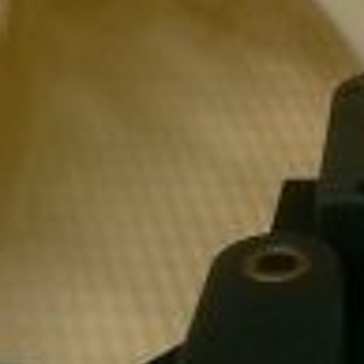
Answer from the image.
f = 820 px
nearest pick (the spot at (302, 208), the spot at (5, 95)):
the spot at (302, 208)
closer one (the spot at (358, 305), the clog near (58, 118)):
the spot at (358, 305)
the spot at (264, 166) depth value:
168 millimeters
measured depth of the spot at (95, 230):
169 millimeters
